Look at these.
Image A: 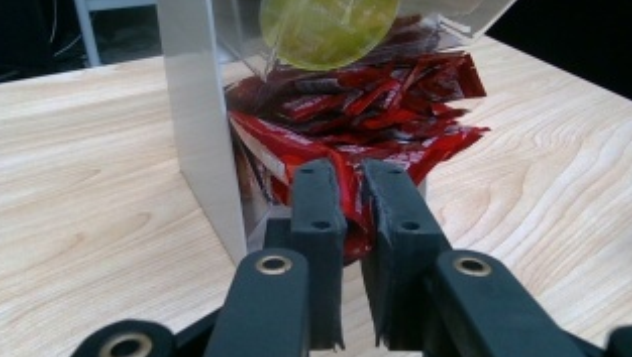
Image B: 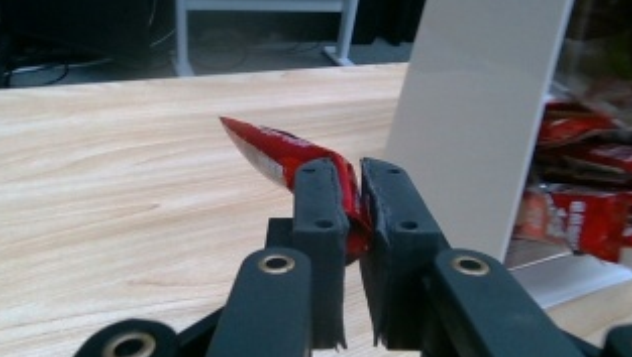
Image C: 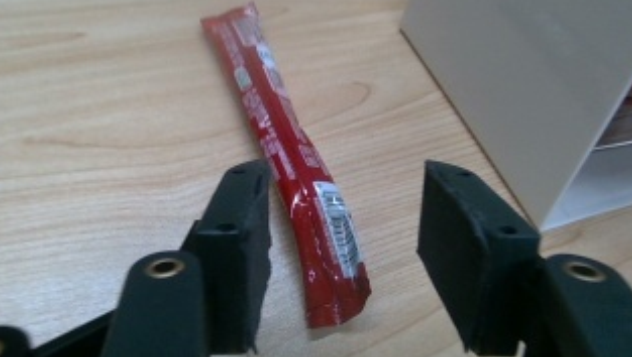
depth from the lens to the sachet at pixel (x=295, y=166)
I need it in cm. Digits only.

15.4

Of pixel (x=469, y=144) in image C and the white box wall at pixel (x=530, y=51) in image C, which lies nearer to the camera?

white box wall at pixel (x=530, y=51) in image C

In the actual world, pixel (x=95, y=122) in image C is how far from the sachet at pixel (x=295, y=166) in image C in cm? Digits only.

8.0

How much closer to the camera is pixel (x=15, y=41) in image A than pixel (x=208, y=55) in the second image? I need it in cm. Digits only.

48.4

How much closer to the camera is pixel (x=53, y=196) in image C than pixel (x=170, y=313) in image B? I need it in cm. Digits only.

7.9

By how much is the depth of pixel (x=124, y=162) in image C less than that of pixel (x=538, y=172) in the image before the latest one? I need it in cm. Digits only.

4.7

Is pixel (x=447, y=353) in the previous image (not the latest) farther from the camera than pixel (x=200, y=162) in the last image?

nope

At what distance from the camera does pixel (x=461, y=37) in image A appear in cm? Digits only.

21.3

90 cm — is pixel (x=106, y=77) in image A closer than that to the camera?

yep

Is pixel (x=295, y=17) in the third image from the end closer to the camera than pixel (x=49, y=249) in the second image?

yep

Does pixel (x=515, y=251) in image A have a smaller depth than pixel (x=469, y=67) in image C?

nope

